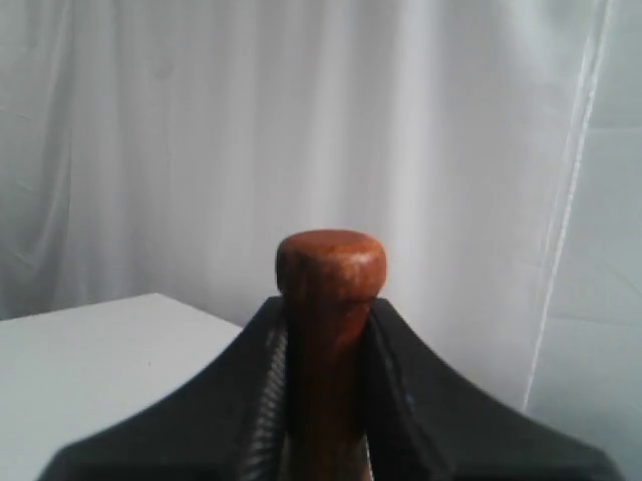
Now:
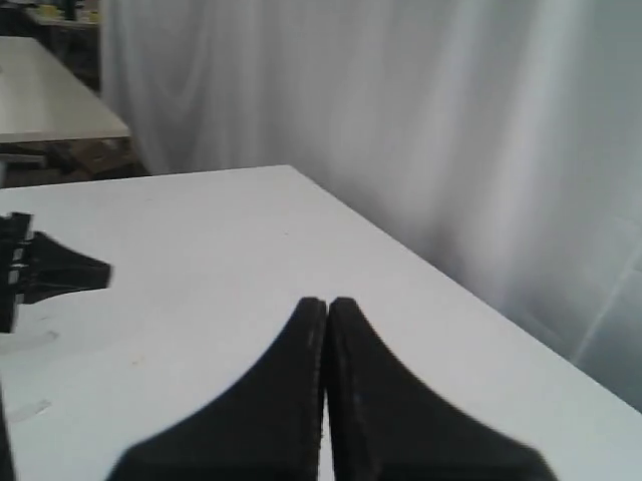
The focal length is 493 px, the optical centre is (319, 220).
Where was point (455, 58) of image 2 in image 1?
[321, 142]
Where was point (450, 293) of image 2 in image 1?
hidden
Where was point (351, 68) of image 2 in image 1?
[217, 175]
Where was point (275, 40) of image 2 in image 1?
[132, 164]
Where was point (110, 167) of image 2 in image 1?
out of view
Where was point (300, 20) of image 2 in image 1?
[156, 139]
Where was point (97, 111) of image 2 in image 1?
out of view
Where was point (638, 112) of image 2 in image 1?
[508, 156]
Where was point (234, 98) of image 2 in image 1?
[91, 236]
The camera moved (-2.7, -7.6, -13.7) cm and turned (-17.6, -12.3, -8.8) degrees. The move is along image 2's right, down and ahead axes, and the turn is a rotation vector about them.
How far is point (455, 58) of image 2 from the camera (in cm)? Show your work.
Same point in image 1: (321, 142)
Lens distortion: small
With the camera's turn undone = (321, 142) rotated by (17.6, 12.3, 8.8) degrees = (462, -21)
Parallax in y = -21 - 58 = -79 px
Pixels from centre = -21 - 220 = -241 px
Depth = (focal length * move down - pixels from centre * move ahead) / parallax = (493 * (-7.6) - (-241) * (-13.7)) / (-79) = (-3746.8 - 3301.7) / (-79) = -7048.5 / (-79) = 89.2 cm
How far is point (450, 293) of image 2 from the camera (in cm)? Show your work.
Same point in image 1: hidden, so can't triangulate
Depth ~ 86.8 cm
